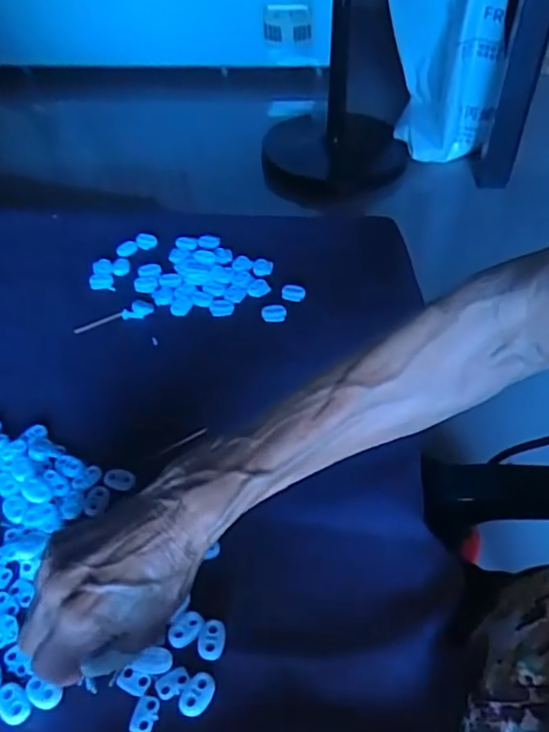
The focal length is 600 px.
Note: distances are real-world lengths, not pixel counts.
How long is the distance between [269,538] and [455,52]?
4.770 ft

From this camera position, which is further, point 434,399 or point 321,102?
point 321,102

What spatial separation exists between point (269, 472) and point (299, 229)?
15.31 inches

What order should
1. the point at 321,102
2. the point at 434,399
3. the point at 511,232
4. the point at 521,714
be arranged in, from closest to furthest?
the point at 521,714
the point at 434,399
the point at 511,232
the point at 321,102

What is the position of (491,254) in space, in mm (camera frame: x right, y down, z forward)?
(675, -347, 1882)

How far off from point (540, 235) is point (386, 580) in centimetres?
179.7

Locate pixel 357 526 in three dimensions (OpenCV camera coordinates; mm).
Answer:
(55, 107, 402)

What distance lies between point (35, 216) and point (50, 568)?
45.7 centimetres

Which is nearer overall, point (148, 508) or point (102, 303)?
point (148, 508)

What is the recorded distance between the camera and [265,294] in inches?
22.27

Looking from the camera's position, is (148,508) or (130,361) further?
(130,361)

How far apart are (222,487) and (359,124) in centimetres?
158.4

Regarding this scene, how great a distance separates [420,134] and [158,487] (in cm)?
152.3

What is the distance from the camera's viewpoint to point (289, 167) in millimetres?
1528

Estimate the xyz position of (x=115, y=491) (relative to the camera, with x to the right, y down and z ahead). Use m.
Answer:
(-0.110, 0.087, 0.419)

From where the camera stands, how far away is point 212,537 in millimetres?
317

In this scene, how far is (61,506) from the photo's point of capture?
410 mm

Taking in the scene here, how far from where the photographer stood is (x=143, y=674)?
0.338 meters

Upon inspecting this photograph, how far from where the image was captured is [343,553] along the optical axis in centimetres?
38.9

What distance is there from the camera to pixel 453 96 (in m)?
1.547

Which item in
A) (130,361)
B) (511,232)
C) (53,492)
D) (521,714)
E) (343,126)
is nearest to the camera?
(521,714)

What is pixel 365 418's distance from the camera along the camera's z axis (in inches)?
13.13

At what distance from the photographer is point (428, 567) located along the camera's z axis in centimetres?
37.9
